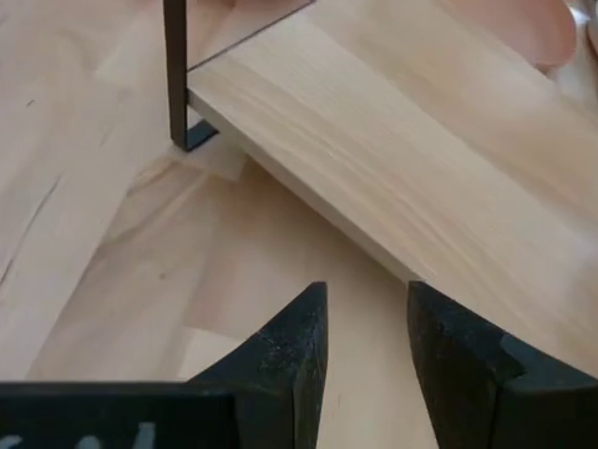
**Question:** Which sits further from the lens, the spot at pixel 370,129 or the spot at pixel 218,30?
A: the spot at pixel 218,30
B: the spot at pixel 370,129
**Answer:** A

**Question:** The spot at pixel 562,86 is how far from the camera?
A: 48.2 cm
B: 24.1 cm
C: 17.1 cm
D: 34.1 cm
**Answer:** D

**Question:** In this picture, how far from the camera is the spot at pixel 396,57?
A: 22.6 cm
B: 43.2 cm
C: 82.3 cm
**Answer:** A

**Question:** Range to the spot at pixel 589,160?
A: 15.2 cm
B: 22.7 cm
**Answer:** B

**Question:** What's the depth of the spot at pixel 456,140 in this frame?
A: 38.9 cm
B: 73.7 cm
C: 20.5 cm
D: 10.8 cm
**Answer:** C

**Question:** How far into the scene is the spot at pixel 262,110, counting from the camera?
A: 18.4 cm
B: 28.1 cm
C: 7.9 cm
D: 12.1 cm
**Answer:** A

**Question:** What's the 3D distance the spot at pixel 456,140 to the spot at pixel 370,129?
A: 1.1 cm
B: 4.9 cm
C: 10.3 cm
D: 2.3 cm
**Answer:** B

